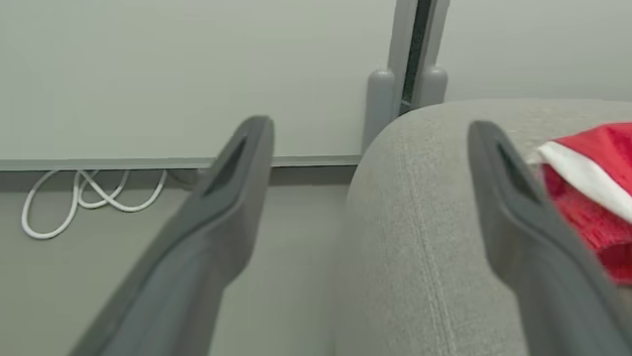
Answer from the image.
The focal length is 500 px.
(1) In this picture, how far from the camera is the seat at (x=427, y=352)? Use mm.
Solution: Looks like 276 mm.
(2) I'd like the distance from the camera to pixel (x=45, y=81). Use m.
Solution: Depth: 0.675 m.
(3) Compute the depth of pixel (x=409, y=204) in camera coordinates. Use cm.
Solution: Pixel (x=409, y=204) sits about 35.9 cm away.
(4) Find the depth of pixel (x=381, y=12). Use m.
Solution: 0.634 m from the camera.
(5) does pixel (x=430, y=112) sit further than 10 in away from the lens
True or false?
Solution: true
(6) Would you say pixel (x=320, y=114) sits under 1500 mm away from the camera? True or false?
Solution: true
